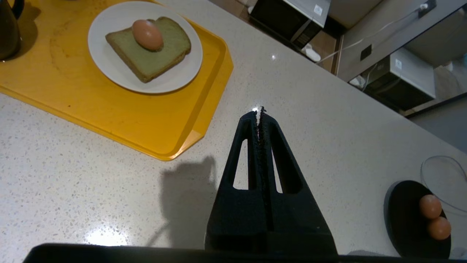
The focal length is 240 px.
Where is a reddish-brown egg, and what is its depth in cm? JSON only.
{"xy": [438, 228], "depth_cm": 51.0}
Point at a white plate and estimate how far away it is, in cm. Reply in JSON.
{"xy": [115, 19], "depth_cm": 43.9}
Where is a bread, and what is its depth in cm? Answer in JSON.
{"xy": [148, 63], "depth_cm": 42.4}
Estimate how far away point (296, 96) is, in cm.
55.6
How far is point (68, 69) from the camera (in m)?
0.396
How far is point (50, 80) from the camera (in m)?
0.381
